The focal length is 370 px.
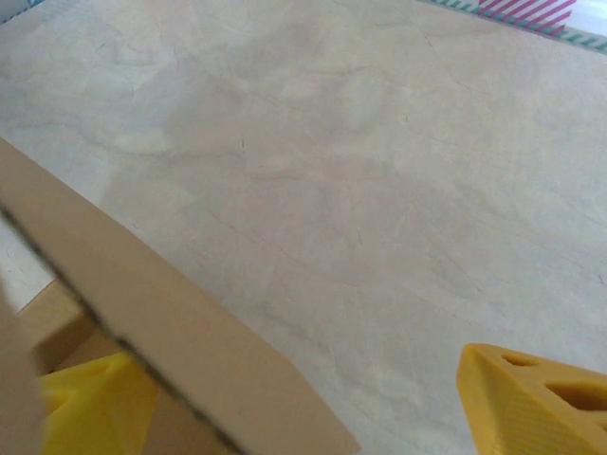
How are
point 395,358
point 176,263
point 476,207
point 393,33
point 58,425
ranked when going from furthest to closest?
1. point 393,33
2. point 176,263
3. point 476,207
4. point 395,358
5. point 58,425

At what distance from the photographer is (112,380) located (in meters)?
0.076

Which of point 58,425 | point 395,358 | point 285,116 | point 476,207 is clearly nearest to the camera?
point 58,425

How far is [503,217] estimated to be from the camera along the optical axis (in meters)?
0.250

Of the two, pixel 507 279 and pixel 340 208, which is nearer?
pixel 507 279

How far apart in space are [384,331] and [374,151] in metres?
0.146

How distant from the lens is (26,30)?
21.15 inches

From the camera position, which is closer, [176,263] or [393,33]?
[176,263]

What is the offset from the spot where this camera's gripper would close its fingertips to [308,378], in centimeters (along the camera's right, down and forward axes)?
(0.4, 5.3, 12.6)

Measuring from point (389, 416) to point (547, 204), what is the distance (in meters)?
0.174

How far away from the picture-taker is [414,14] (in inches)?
15.19

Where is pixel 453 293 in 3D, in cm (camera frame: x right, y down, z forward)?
(9.6, 4.0, 22.9)

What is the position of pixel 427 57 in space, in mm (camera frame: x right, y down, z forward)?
(120, -161, 347)

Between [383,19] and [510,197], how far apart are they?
24.9 cm

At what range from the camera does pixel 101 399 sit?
0.235 ft

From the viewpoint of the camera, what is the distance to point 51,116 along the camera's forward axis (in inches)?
16.19

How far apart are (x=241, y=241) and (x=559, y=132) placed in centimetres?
25.2

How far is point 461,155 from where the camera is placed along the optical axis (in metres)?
0.282

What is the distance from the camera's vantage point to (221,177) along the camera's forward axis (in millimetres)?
316

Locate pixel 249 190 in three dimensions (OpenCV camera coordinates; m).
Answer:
(-0.040, -0.031, 0.302)

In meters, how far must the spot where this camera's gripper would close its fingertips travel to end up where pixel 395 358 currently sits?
0.141

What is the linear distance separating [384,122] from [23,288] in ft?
1.058

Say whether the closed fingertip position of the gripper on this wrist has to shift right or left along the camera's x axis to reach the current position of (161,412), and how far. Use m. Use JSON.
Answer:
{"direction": "left", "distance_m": 0.084}

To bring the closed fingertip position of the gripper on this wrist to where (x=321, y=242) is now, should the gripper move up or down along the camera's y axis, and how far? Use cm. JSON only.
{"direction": "up", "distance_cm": 2.6}

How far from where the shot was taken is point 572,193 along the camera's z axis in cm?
24.9

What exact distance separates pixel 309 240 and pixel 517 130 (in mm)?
182

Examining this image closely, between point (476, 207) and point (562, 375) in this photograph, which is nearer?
point (562, 375)
